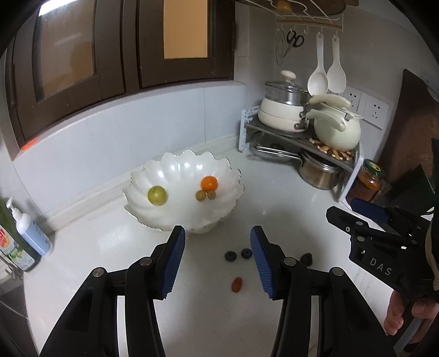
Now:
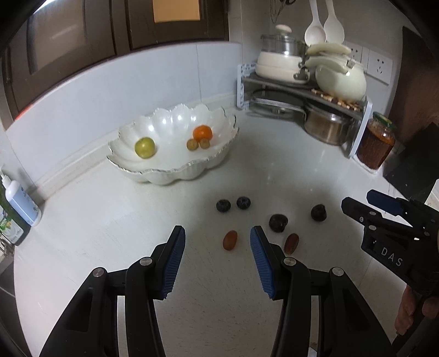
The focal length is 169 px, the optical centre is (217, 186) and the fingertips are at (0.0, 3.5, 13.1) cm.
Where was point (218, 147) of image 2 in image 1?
[225, 199]
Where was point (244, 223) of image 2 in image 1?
[247, 270]
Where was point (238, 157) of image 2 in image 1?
[241, 207]
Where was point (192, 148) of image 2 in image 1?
[200, 199]
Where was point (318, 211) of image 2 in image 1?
[307, 259]
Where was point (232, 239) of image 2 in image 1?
[238, 284]
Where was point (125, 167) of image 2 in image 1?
[139, 214]
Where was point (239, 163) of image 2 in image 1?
[242, 214]
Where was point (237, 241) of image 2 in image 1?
[242, 285]
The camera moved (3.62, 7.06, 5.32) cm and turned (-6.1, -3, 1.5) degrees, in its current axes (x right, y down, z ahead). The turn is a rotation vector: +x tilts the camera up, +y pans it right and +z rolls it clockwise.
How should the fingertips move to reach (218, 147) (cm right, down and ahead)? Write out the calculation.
Same point in image 1: (225, 199)
Lens distortion: small
Without the rotation = (225, 199) rotated by (6.1, 3, -1.5) degrees = (234, 181)
Parallax in y = 181 - 147 = 34 px
Pixels from centre = 181 - 186 = -5 px
Depth = (focal length * move down - pixels from centre * move ahead) / parallax = (169 * 7.06 - (-5) * 5.32) / 34 = (1193.14 - (-26.6)) / 34 = 1219.74 / 34 = 35.9 cm
Right of the camera: about 0.3 cm
Down from the camera: about -8.5 cm
From the fingertips = (right, down, depth) - fingertips = (0.3, -8.5, 35.9) - (0.0, 3.5, 13.1) = (0.3, -12.0, 22.8) cm
Would closing now pinch that exact spot? no
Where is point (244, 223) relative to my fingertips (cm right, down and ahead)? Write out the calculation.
Same point in image 1: (247, 270)
Lens distortion: too large to triangulate
Depth: about 24.9 cm
Right of the camera: about 4.1 cm
Down from the camera: about 5.6 cm
From the fingertips = (right, down, depth) - fingertips = (4.1, 5.6, 24.9) - (0.0, 3.5, 13.1) = (4.1, 2.1, 11.8) cm
Would closing now pinch that exact spot? no
